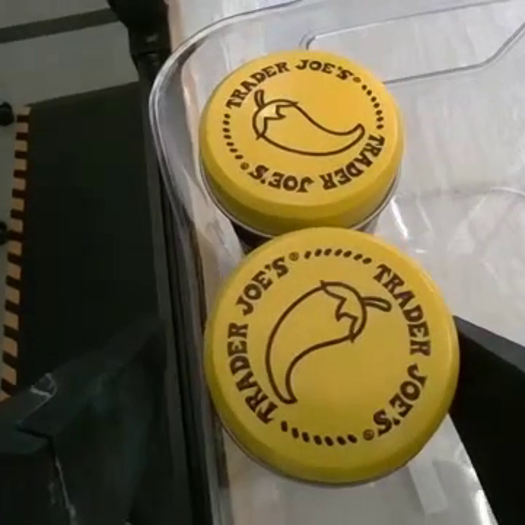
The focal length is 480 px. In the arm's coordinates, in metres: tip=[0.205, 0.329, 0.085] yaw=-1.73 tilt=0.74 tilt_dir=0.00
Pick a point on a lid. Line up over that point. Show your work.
Lid: at (331, 359)
Where the gripper would land: (310, 341)
Gap right in the image: about 0.004 m
Gap up in the image: about -0.008 m
Image right, in the arm's axes = (cos(yaw), sin(yaw)) = (cos(-1.73), sin(-1.73)) = (-0.159, -0.987)
Image up, in the arm's axes = (-sin(yaw), cos(yaw)) = (0.987, -0.159)
Move = gap right * image right + gap up * image up = 0.004 * (-0.159, -0.987) + (-0.008) * (0.987, -0.159) = (-0.009, -0.003) m
Goal = tip + move = (0.205, 0.329) + (-0.009, -0.003) = (0.196, 0.326) m
Length of the move = sqrt((-0.009)^2 + (-0.003)^2) = 0.009 m
Lined up already (within 0.02 m)? 0.009 < 0.02, so yes
